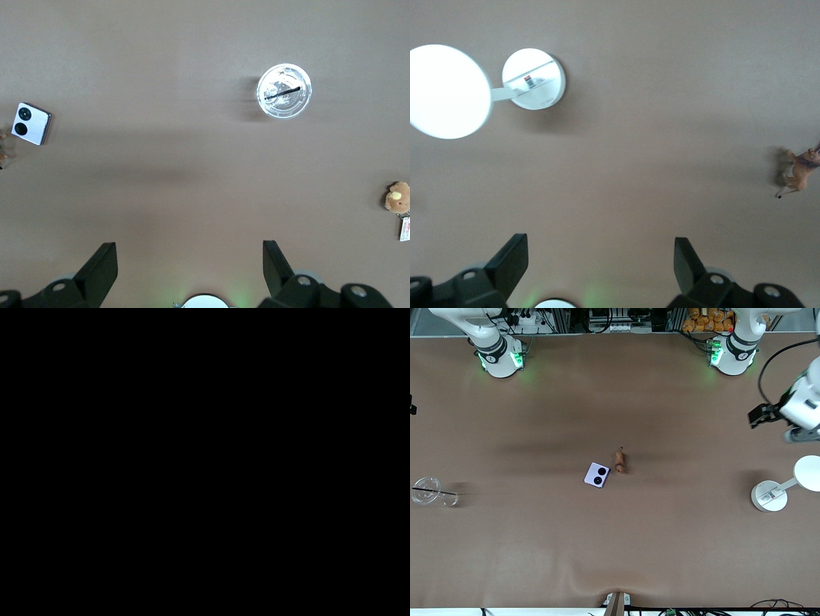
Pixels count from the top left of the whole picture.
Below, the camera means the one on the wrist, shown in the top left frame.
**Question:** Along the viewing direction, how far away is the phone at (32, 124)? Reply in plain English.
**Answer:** Looking through the camera, the phone at (32, 124) is about 59.8 cm away.

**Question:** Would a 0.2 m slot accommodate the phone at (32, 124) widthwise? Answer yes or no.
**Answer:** yes

